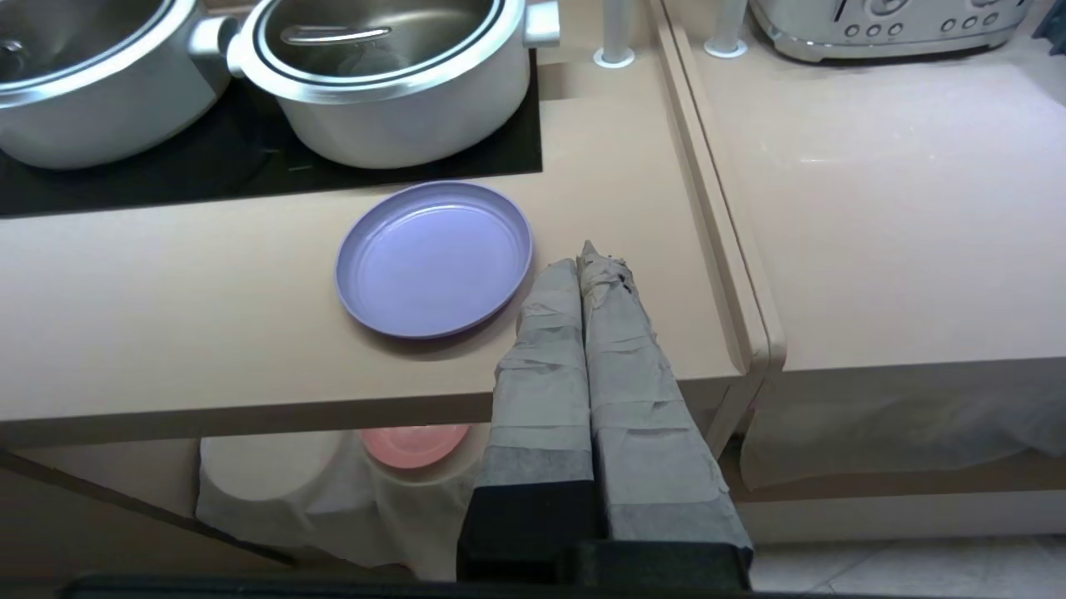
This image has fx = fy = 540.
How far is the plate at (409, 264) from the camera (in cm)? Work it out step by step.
Actual span ≈ 19.5 cm
Edges: (336, 276), (532, 244)
Apparent span = √((532 - 336)² + (276 - 244)²) = 199 px
Depth = focal length · actual span / apparent span = 540 · 19.5 / 199 = 52.9 cm
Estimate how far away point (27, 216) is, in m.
0.655
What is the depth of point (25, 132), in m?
0.639
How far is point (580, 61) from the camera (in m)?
0.729
